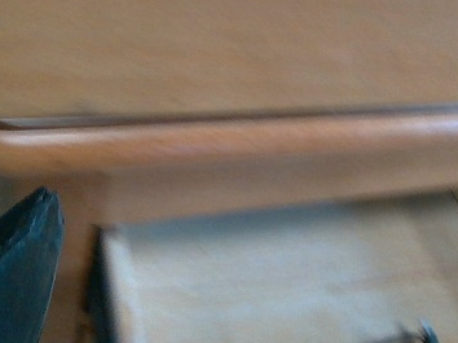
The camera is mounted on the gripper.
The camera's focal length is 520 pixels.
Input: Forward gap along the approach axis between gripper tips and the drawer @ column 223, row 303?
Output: About 171 mm.
